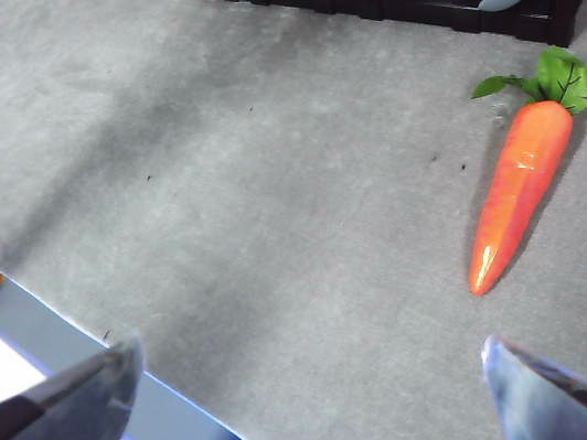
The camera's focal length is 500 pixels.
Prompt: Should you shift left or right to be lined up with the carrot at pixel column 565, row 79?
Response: right

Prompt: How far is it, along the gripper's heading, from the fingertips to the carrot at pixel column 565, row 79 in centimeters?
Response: 25.4

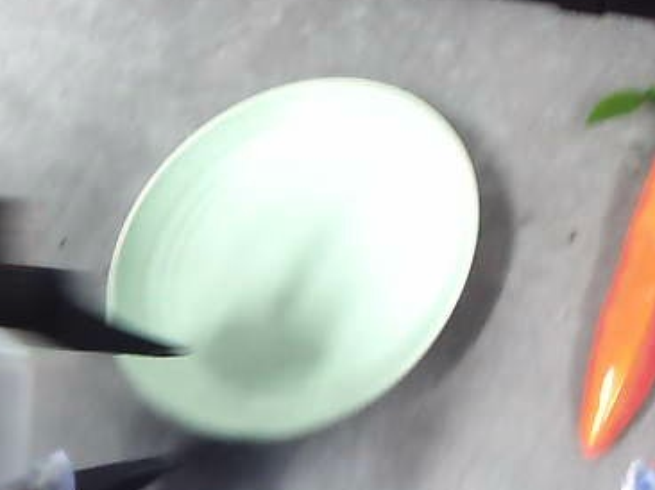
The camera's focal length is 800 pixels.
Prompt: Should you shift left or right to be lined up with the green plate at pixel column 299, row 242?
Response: left

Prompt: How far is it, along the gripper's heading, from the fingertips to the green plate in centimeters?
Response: 30.1

